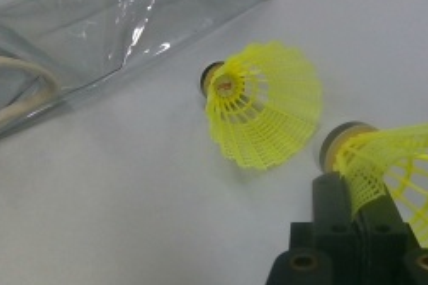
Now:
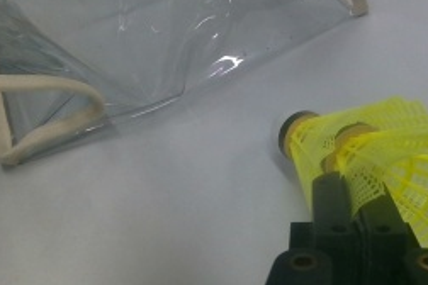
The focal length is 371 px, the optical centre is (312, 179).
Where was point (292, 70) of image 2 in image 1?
[216, 43]
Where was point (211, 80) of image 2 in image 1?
[147, 58]
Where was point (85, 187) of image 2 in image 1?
[45, 150]
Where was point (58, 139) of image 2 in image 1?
[20, 118]
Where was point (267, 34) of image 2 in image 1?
[194, 21]
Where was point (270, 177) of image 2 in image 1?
[198, 119]
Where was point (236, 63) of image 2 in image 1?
[169, 45]
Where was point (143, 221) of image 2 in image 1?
[95, 166]
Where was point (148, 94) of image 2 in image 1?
[96, 76]
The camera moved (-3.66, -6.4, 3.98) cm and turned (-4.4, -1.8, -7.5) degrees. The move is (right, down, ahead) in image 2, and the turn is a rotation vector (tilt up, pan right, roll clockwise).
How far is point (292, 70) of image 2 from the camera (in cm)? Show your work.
In image 1: (216, 43)
Lens distortion: small
Without the rotation = (216, 43) rotated by (4.4, 1.8, 7.5) degrees = (246, 0)
Disparity in y = 0 − 70 = -70 px
Pixels from centre = 0 − 179 = -179 px
Depth = (focal length × move down − pixels from centre × move ahead) ÷ disparity = (371 × (-6.4) − (-179) × 3.98) ÷ (-70) = (-2374.4 − (-712.42)) ÷ (-70) = -1661.98 ÷ (-70) = 23.7 cm
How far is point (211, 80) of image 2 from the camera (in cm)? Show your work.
In image 1: (147, 58)
Lens distortion: small
Without the rotation = (147, 58) rotated by (4.4, 1.8, 7.5) degrees = (175, 7)
Disparity in y = 7 − 80 = -73 px
Pixels from centre = 7 − 179 = -172 px
Depth = (focal length × move down − pixels from centre × move ahead) ÷ disparity = (371 × (-6.4) − (-172) × 3.98) ÷ (-73) = (-2374.4 − (-684.56)) ÷ (-73) = -1689.84 ÷ (-73) = 23.1 cm
